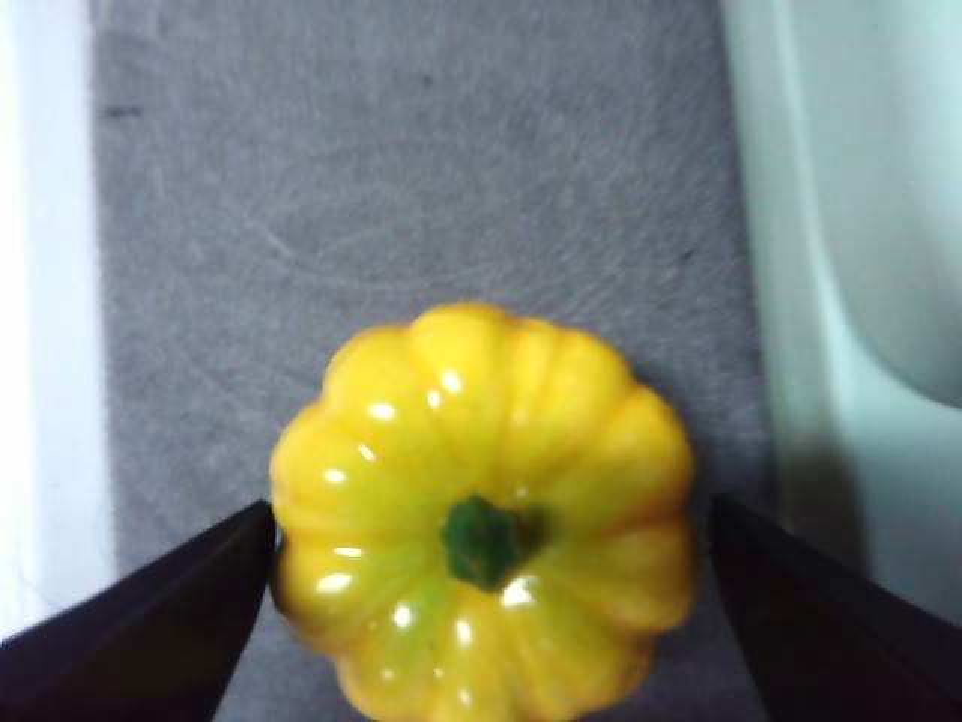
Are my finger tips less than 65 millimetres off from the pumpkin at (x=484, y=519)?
yes
